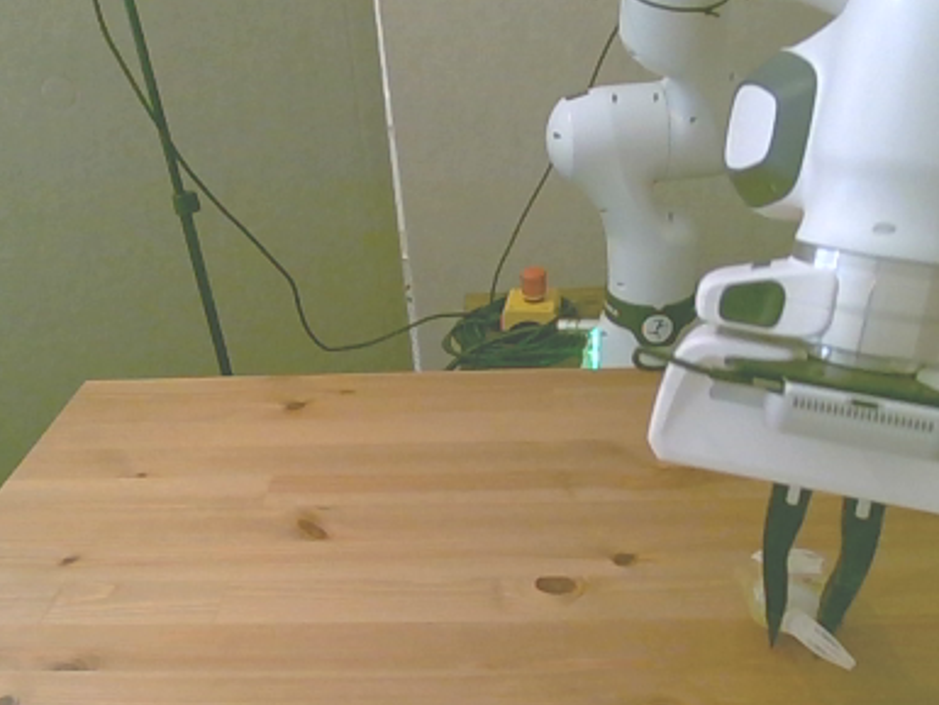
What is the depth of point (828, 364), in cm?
47.1
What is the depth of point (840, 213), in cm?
44.8
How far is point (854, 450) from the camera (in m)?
0.487
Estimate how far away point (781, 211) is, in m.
0.532
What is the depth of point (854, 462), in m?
0.489
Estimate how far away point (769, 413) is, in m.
0.496
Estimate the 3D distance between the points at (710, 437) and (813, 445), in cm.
5.2
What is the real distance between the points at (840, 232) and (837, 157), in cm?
3.5
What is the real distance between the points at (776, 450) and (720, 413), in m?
0.035
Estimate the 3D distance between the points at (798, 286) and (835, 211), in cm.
3.8
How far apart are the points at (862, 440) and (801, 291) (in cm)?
8.6
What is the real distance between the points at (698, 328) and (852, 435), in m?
0.095
